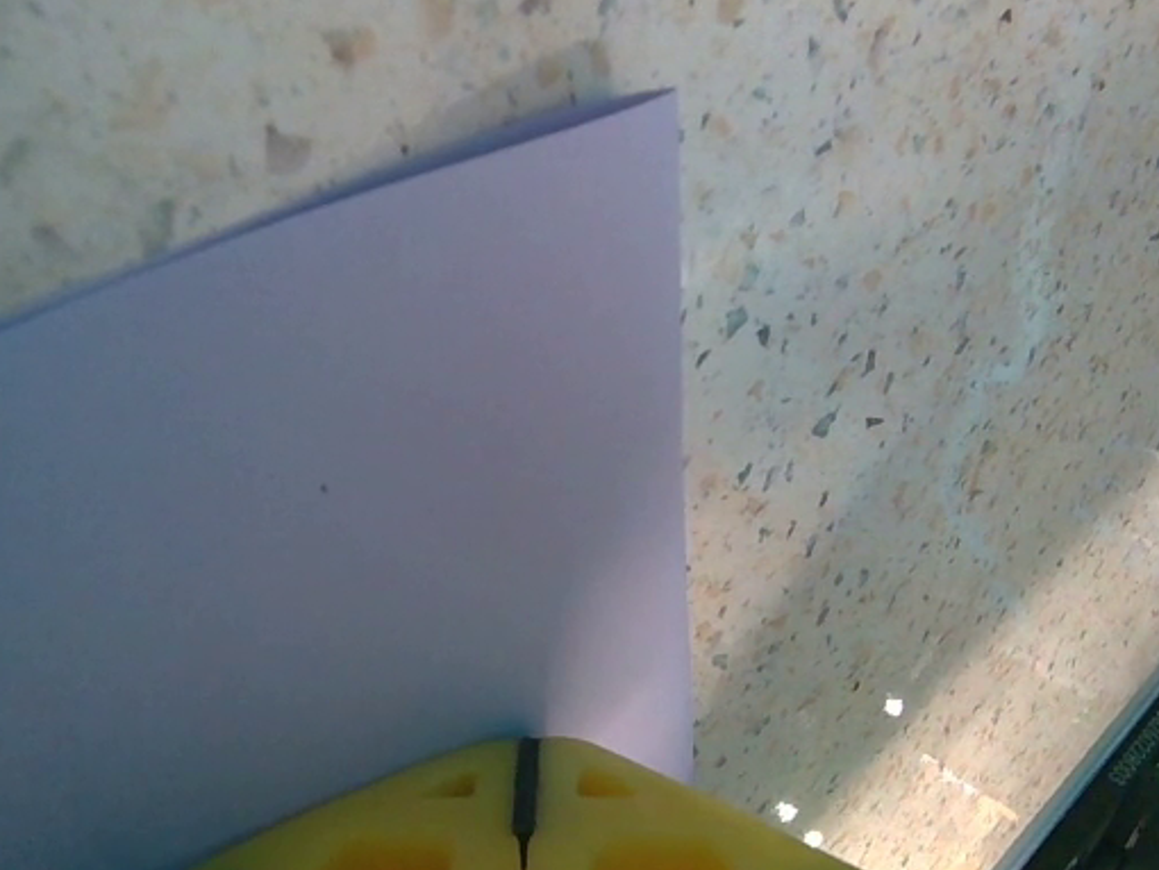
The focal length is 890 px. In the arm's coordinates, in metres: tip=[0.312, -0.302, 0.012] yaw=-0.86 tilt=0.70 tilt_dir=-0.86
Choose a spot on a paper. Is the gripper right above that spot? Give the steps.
Paper: at (285, 555)
Going straight down, the gripper lands at: (514, 778)
Gap right in the image ≈ -0.022 m
Gap up in the image ≈ 0.037 m
Image right, in the arm's axes = (cos(yaw), sin(yaw)) = (cos(-0.86), sin(-0.86)) = (0.652, -0.758)
Image up, in the arm's axes = (-sin(yaw), cos(yaw)) = (0.758, 0.652)
Move = gap right · image right + gap up · image up = -0.022 · (0.652, -0.758) + 0.037 · (0.758, 0.652) = (0.014, 0.041) m
Goal = tip + move = (0.312, -0.302) + (0.014, 0.041) = (0.326, -0.261) m
Distance to move = √(0.014² + 0.041²) = 0.043 m
Lined up (within 0.02 m)? 0.043 ≥ 0.02, so no
